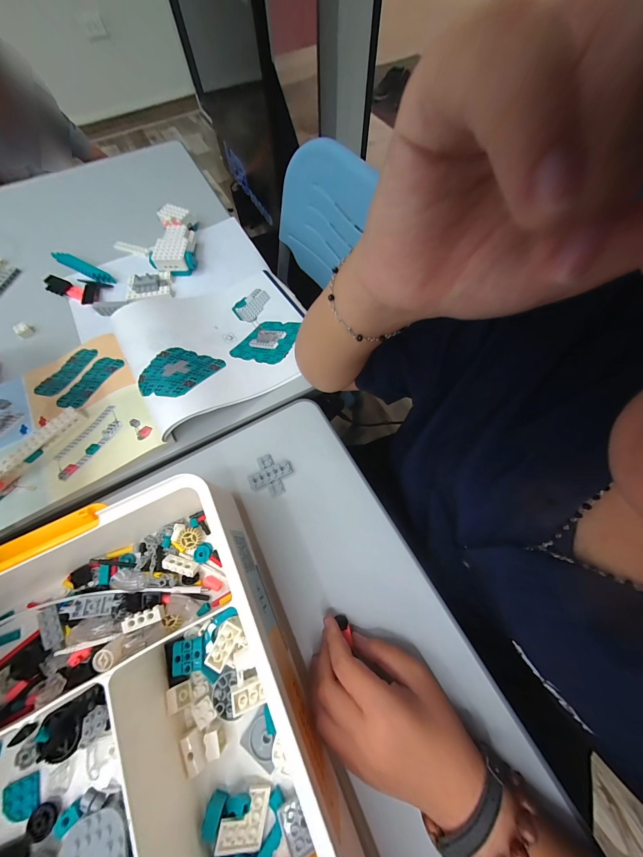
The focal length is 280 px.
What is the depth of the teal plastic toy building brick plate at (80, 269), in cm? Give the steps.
Edges: (51, 252), (115, 284)
Physical size ≈ 11.1 cm
Size in the image = sqrt((115 - 51)^2 + (284 - 252)^2) = 72 px
Depth = focal length * physical size / size in the image = 280 * 11.1 / 72 = 43.2 cm
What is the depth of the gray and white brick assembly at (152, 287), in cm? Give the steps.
Edges: (128, 287), (172, 283)
Physical size ≈ 6.6 cm
Size in the image = sqrt((172 - 128)^2 + (287 - 283)^2) = 44 px
Depth = focal length * physical size / size in the image = 280 * 6.6 / 44 = 42.0 cm
